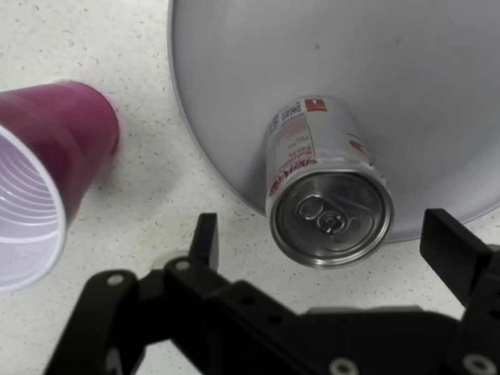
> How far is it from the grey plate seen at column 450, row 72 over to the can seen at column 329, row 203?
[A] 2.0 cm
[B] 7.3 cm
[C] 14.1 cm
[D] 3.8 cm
C
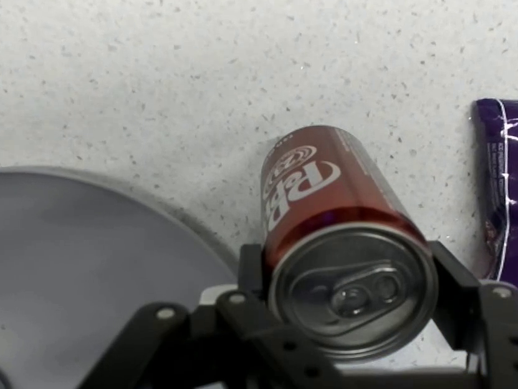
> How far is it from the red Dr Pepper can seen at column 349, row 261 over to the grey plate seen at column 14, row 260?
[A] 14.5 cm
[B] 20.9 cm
B
